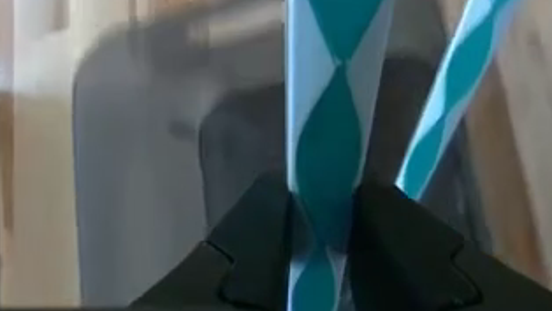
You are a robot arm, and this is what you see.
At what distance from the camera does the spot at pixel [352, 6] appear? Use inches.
~2.9 in
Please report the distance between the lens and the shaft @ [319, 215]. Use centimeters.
~9.2 cm
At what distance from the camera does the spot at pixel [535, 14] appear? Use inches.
~9.0 in
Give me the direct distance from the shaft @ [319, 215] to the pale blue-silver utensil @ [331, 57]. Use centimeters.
~2.7 cm
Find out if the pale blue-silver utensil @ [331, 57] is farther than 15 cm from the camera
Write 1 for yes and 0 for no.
0
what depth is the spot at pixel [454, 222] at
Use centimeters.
~23.5 cm
